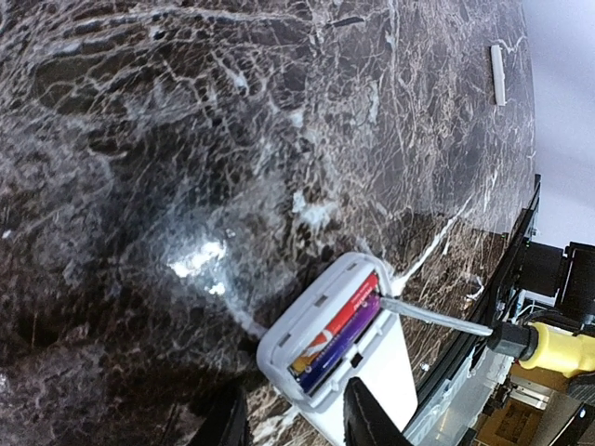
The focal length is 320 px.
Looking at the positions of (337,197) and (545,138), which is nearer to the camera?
(337,197)

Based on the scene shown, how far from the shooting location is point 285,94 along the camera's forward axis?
0.276 feet

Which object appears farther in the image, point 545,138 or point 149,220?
point 545,138

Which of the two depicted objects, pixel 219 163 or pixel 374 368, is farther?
pixel 374 368

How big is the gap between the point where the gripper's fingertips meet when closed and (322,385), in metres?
0.009

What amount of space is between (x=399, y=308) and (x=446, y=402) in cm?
25.3

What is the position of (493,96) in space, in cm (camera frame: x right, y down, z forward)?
(15.9, -10.0, 20.0)

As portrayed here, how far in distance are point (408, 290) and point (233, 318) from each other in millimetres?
101

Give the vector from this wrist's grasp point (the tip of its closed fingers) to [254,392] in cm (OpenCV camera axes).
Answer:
(-1.5, 0.4, 0.6)

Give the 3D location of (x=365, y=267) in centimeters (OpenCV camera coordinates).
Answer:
(2.6, 1.4, 10.4)

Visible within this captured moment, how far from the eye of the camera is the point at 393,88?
4.52 inches

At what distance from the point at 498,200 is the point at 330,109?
231 millimetres

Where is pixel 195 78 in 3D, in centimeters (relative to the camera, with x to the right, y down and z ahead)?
(-2.2, -3.4, 6.7)

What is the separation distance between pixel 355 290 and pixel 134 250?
6.8cm

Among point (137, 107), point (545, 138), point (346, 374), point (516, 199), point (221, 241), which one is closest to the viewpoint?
point (137, 107)

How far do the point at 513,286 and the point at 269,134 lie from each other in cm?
38.1

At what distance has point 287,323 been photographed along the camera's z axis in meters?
0.09

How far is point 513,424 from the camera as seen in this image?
3394 mm

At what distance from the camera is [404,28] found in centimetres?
11.4

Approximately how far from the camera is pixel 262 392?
3.99 inches

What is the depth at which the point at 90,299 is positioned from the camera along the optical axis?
61 millimetres

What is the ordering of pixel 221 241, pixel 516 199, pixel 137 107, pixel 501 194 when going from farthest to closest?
pixel 516 199
pixel 501 194
pixel 221 241
pixel 137 107

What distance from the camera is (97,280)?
2.43 inches

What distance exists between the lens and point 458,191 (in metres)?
0.17

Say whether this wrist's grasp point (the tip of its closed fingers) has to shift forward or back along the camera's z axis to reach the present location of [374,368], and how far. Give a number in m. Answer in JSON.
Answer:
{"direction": "forward", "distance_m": 0.020}

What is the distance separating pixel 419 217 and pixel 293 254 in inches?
3.11

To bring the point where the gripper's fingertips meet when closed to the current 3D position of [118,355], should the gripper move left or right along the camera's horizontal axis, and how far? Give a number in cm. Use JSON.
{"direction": "left", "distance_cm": 4.5}
